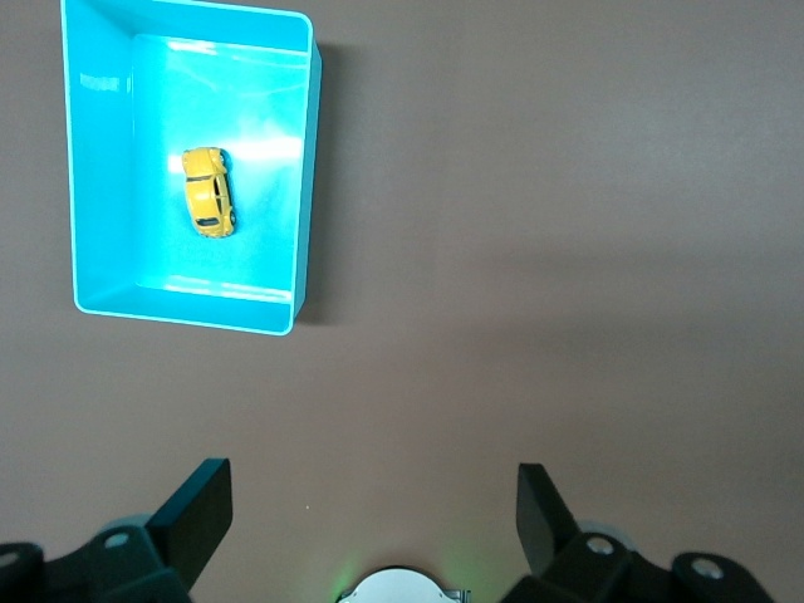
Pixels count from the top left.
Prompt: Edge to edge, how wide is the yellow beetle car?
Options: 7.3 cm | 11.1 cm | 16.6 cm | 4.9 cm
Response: 4.9 cm

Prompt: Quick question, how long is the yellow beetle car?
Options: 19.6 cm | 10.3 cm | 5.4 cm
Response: 10.3 cm

